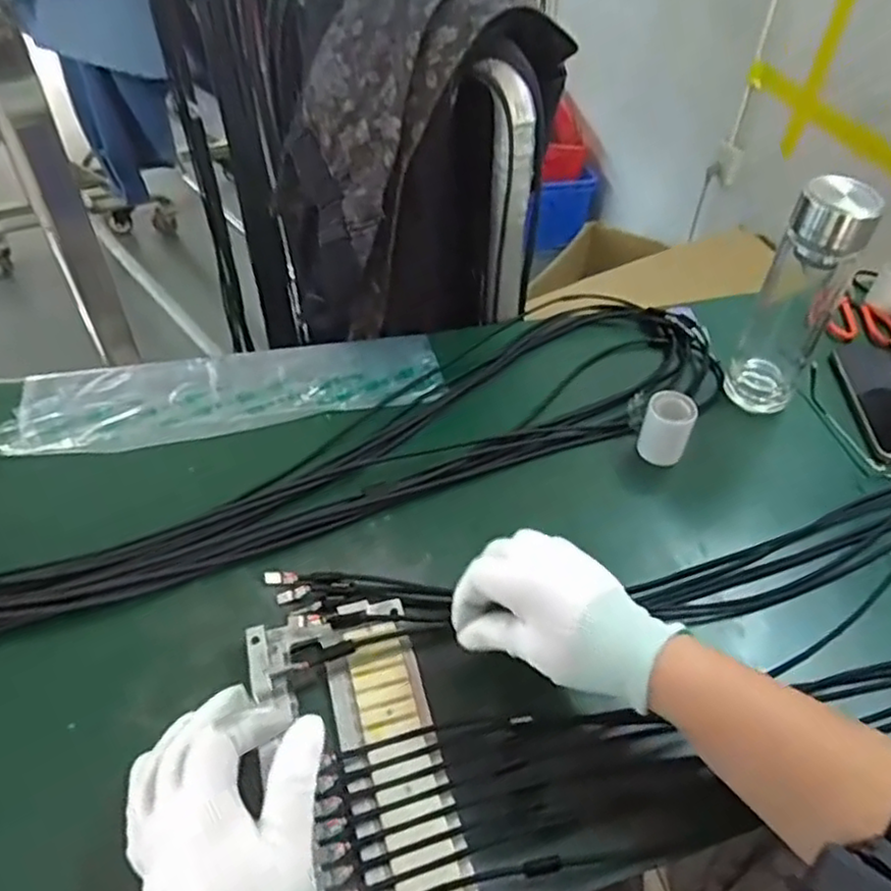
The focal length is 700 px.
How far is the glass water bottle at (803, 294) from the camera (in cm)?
62.1
